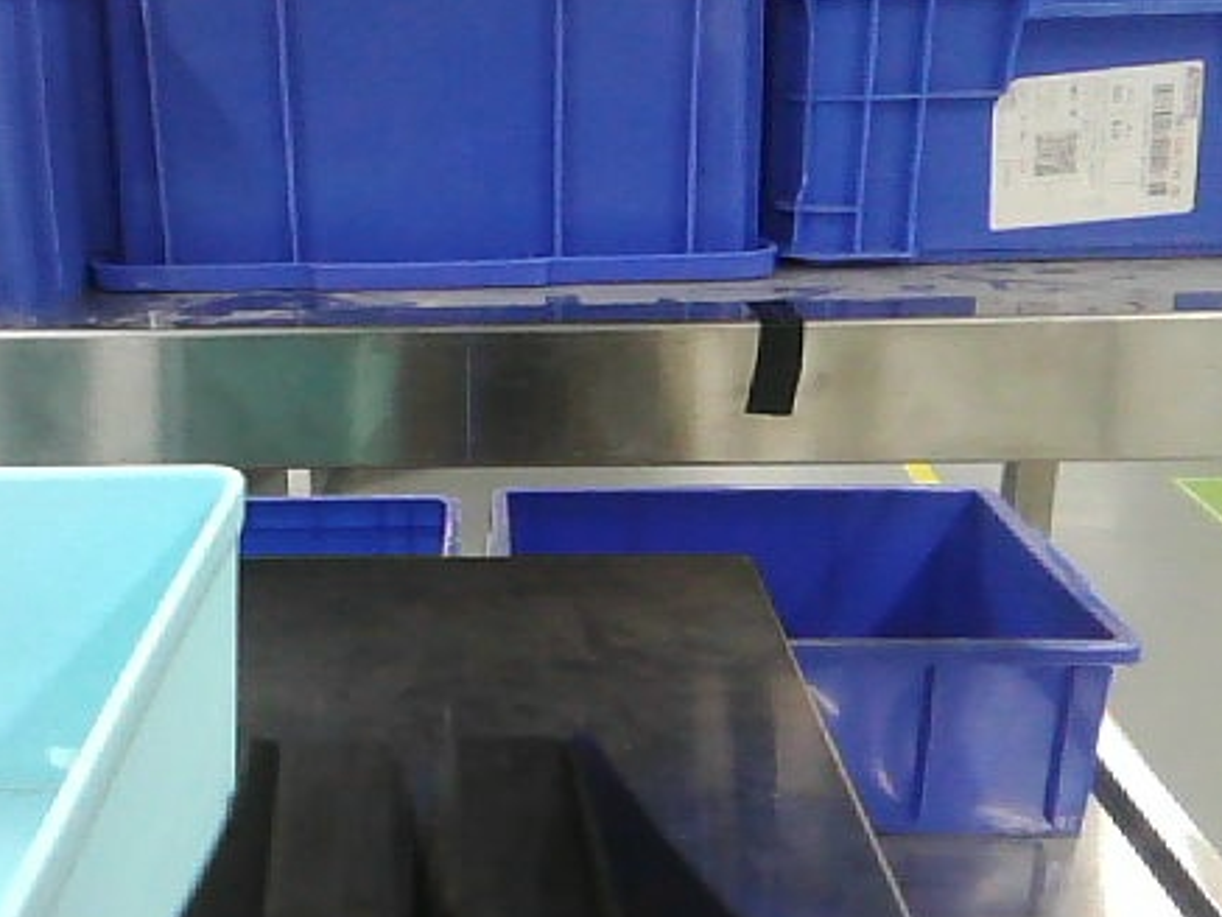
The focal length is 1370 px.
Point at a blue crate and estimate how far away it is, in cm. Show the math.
Pixel: (487, 104)
Edges: (119, 118), (759, 96)
Size in the image = sqrt((759 - 119)^2 + (118 - 96)^2) = 640 px
True size ≈ 32.8 cm
Distance from the camera = focal length * true size / size in the image = 1370 * 32.8 / 640 = 70.2 cm
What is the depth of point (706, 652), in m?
0.503
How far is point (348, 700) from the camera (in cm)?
47.5
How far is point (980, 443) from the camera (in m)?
0.557
